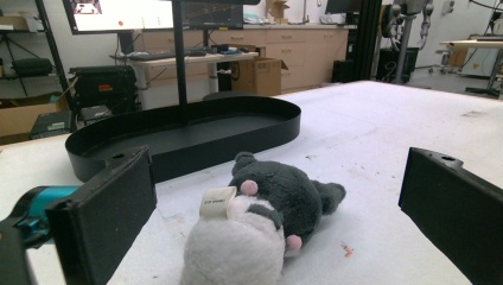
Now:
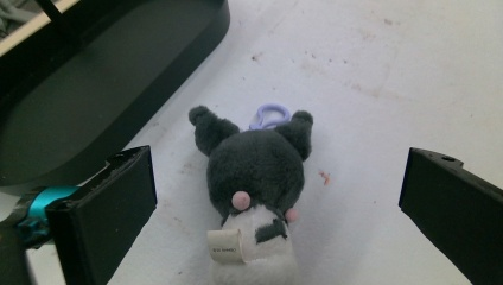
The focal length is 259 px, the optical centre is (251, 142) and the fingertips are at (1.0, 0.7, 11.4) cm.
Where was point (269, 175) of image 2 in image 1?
[283, 183]
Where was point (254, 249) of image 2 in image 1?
[241, 213]
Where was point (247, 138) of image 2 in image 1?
[274, 161]
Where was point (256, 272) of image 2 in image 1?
[234, 229]
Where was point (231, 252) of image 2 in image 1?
[220, 202]
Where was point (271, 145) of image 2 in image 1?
[293, 168]
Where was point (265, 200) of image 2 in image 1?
[271, 201]
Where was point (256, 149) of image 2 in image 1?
[280, 166]
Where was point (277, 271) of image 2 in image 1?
[254, 241]
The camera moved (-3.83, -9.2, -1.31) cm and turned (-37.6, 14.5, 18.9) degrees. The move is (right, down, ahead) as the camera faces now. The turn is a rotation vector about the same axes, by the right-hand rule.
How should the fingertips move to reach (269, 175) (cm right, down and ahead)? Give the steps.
Same point in image 1: (283, 183)
Lens distortion: small
Without the rotation = (283, 183) rotated by (37.6, -14.5, -18.9) degrees = (197, 0)
Shift in y = 0 - 175 = -175 px
Pixels from centre = 0 - 142 = -142 px
Depth = (focal length * move down - pixels from centre * move ahead) / shift = (259 * (-9.2) - (-142) * (-1.31)) / (-175) = (-2382.8 - 186.02) / (-175) = -2568.82 / (-175) = 14.7 cm
Right of the camera = (x - centre x) * depth / focal length = (269 - 251) * 14.7 / 259 = 1.0 cm
Down from the camera = (y - centre y) * depth / focal length = (175 - 142) * 14.7 / 259 = 1.9 cm
Offset = (right, down, depth) - fingertips = (1.0, 1.9, 14.7) - (1.0, 0.7, 11.4) = (0.0, 1.2, 3.3) cm
Between the fingers? no
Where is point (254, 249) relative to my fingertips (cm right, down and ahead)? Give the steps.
Same point in image 1: (241, 213)
Lens distortion: small
Without the rotation = (241, 213) rotated by (37.6, -14.5, -18.9) degrees = (166, 49)
Shift in y = 49 - 249 = -200 px
Pixels from centre = 49 - 142 = -93 px
Depth = (focal length * move down - pixels from centre * move ahead) / shift = (259 * (-9.2) - (-93) * (-1.31)) / (-200) = (-2382.8 - 121.83) / (-200) = -2504.63 / (-200) = 12.5 cm
Right of the camera = (x - centre x) * depth / focal length = (254 - 251) * 12.5 / 259 = 0.1 cm
Down from the camera = (y - centre y) * depth / focal length = (249 - 142) * 12.5 / 259 = 5.2 cm
Offset = (right, down, depth) - fingertips = (0.1, 5.2, 12.5) - (1.0, 0.7, 11.4) = (-0.9, 4.5, 1.1) cm
Between the fingers? no
